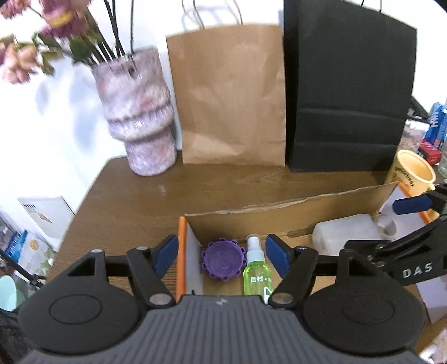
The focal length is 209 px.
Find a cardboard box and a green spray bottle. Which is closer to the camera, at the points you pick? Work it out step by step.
Cardboard box: pixel (279, 209), depth ~ 24.2 cm
Green spray bottle: pixel (256, 275), depth ~ 21.3 cm
Comparison: 21.3 < 24.2
Closer to the camera: green spray bottle
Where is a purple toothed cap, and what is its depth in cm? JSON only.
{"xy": [222, 262], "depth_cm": 23.8}
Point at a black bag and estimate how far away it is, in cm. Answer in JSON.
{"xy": [347, 95], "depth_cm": 27.9}
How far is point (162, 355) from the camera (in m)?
0.036
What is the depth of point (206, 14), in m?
0.285
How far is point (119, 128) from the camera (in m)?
0.321
